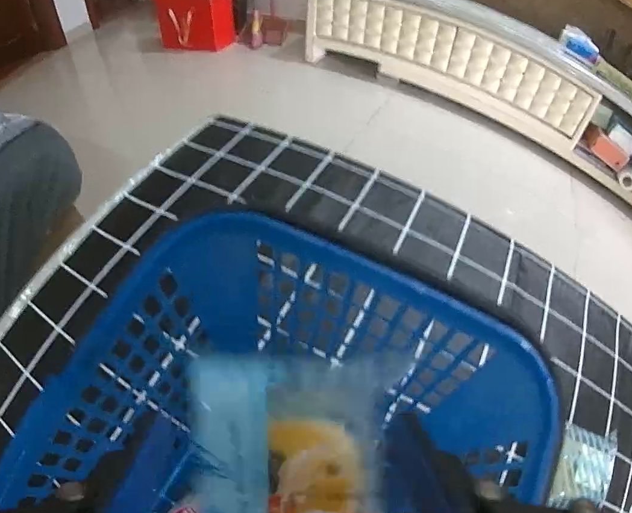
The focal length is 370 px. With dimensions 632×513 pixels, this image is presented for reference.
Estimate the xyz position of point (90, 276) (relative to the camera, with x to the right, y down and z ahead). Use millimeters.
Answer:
(-193, 10, 276)

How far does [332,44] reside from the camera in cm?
136.9

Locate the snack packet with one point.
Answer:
(288, 471)

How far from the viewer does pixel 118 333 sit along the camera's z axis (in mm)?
122

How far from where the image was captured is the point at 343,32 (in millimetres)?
1302

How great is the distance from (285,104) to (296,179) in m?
1.008

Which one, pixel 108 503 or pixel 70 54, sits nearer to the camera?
pixel 108 503

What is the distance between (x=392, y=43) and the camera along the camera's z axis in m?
1.250

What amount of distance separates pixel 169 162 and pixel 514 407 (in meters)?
0.371

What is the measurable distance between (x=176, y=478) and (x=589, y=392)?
343 mm

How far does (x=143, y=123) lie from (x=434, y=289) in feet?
4.354

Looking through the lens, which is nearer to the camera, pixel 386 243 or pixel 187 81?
pixel 386 243

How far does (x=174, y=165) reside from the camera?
362 mm

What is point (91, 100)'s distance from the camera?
1.308 meters

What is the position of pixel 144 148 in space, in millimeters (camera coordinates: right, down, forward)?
(-542, -374, 1082)

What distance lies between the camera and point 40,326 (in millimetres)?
244

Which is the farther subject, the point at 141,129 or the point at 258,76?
the point at 258,76

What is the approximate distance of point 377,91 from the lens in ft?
4.398
